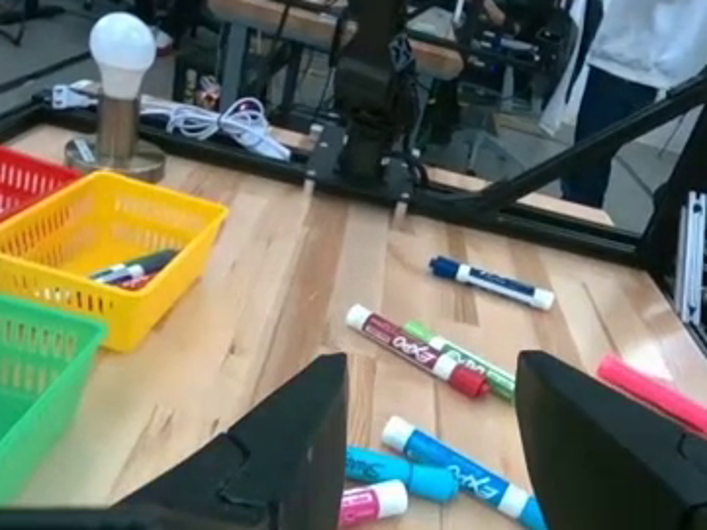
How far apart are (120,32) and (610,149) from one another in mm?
510

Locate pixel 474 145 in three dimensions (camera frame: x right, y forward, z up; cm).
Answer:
(69.9, 361.6, 68.3)

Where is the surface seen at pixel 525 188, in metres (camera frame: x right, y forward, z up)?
(0.198, 0.718, 0.087)

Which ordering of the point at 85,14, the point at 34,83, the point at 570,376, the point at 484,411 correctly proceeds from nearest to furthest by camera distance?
1. the point at 570,376
2. the point at 484,411
3. the point at 34,83
4. the point at 85,14

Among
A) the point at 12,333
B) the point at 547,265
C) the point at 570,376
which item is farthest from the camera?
the point at 547,265

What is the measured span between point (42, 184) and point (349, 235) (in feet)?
0.917

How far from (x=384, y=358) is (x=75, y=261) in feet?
0.816

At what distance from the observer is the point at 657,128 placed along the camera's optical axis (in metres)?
0.669

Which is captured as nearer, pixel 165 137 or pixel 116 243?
pixel 116 243

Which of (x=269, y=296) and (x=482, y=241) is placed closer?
(x=269, y=296)

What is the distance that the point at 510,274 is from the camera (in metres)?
0.650

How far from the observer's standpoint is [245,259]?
0.561m

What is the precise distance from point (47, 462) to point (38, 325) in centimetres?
7.3

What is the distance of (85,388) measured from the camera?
1.262ft

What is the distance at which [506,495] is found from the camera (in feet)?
1.183

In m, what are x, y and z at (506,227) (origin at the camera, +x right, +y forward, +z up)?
(0.178, 0.732, 0.043)

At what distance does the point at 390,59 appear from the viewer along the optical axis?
24.96 inches

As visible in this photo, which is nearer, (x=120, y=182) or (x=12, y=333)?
(x=12, y=333)

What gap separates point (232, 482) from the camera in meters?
0.063

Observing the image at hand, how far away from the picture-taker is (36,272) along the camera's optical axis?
383mm

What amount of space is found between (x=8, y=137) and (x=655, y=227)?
2.335 ft

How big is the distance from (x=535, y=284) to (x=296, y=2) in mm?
1599

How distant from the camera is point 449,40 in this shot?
2041 millimetres
